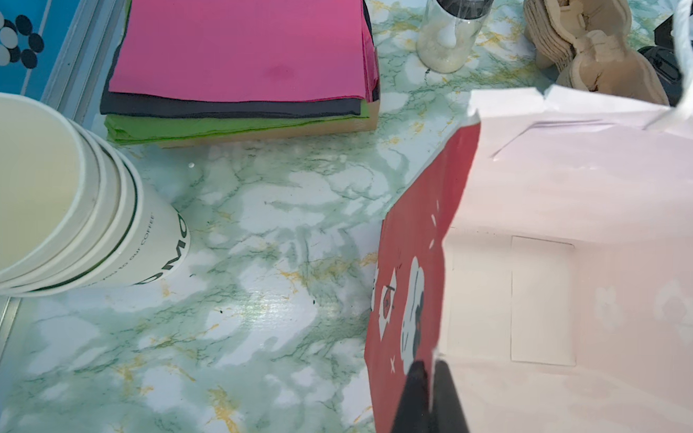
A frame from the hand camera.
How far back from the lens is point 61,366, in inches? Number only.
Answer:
13.3
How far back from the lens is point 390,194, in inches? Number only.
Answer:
14.3
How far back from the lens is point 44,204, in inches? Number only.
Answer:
8.1
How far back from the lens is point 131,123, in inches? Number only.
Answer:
12.2
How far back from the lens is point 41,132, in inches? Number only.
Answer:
8.1
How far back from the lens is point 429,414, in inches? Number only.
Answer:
3.0
